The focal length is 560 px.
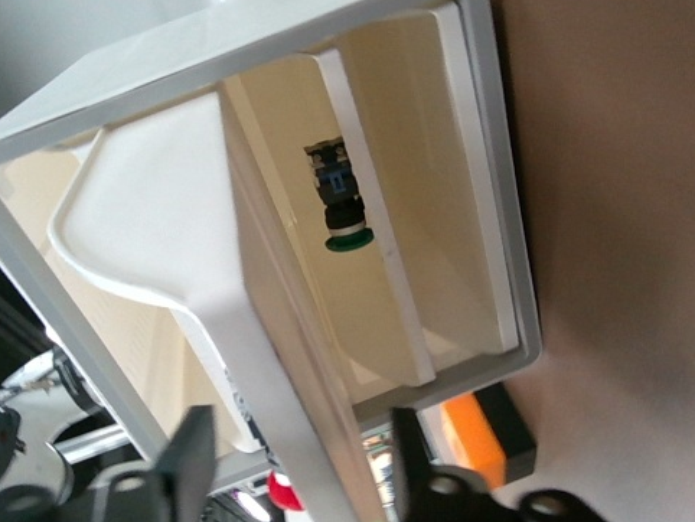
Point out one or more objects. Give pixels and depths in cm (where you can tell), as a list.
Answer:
- red cap (283, 492)
- green-capped button (342, 198): 39.7 cm

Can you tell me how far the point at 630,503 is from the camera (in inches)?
13.98

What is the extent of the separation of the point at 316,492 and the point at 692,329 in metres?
0.168

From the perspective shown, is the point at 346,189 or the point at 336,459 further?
the point at 346,189

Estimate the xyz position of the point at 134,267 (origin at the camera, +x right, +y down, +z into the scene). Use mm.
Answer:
(-55, 2, 143)

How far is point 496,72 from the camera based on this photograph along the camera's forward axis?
0.996ft

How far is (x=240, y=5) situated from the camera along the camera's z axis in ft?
1.509

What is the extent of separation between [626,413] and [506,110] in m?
0.185

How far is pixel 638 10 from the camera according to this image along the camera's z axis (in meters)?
0.195

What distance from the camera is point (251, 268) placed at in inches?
5.78

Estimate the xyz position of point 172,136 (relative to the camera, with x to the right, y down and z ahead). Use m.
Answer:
(-0.075, -0.054, 0.236)

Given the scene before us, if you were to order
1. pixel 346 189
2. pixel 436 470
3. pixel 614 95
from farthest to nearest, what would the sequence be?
pixel 346 189
pixel 614 95
pixel 436 470

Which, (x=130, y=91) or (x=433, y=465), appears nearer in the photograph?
(x=433, y=465)

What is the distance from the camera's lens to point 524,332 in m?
0.403

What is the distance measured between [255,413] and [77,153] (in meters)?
0.205

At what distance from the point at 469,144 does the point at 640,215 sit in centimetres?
11.8

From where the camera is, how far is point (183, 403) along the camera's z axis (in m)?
0.457

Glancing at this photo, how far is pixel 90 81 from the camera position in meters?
0.341
